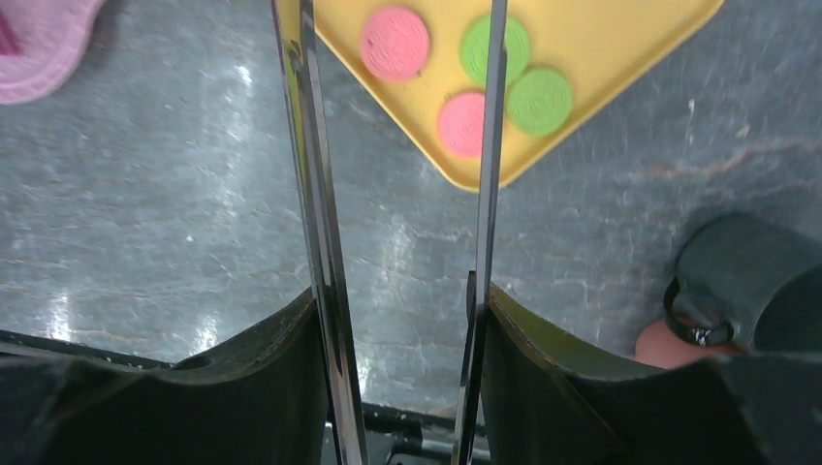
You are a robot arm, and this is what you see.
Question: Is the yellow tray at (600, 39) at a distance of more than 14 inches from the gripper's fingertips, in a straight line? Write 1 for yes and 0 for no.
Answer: 0

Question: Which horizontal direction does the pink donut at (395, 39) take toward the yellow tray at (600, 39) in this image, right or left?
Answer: Right.

